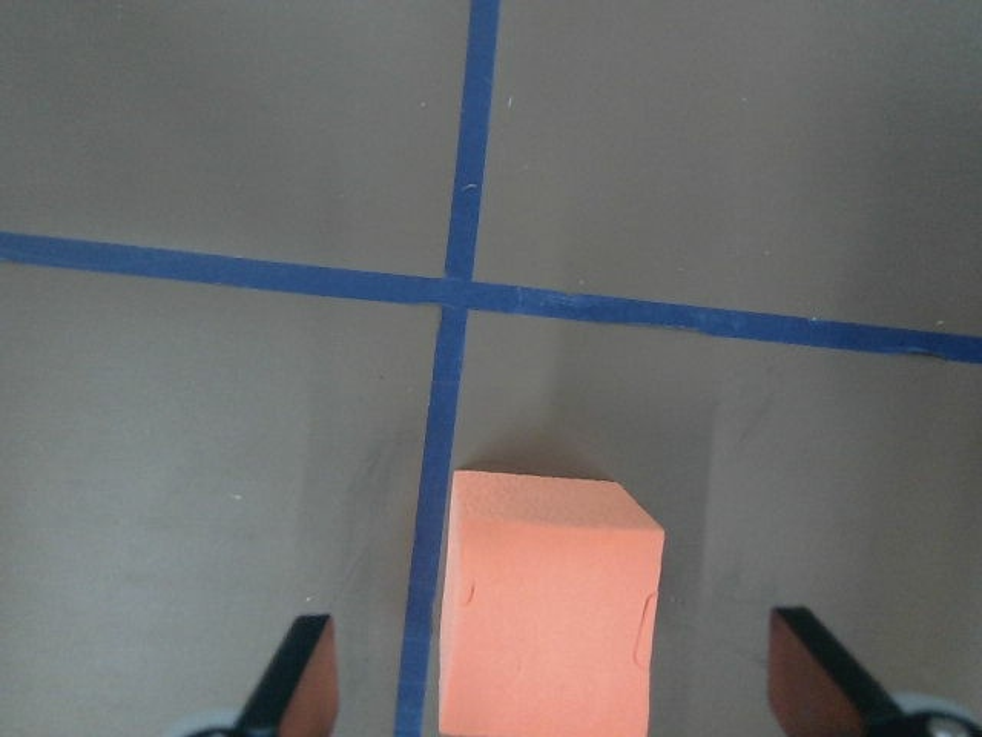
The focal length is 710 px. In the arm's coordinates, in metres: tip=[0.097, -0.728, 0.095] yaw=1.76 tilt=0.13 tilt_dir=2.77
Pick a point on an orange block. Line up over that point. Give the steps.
Orange block: at (554, 559)
Where the gripper would land: (529, 578)
Offset right in the picture ≈ 0.007 m
Offset up in the picture ≈ 0.005 m
Picture right, in the arm's axes = (cos(yaw), sin(yaw)) = (cos(1.76), sin(1.76)) = (-0.188, 0.982)
Picture up, in the arm's axes = (-sin(yaw), cos(yaw)) = (-0.982, -0.188)
Move = offset right · picture right + offset up · picture up = 0.007 · (-0.188, 0.982) + 0.005 · (-0.982, -0.188) = (-0.006, 0.006) m
New position = tip + move = (0.097, -0.728) + (-0.006, 0.006) = (0.091, -0.722) m
Length of the move = √((-0.006)² + 0.006²) = 0.008 m
Lined up already (within 0.02 m)? 0.008 < 0.02, so yes
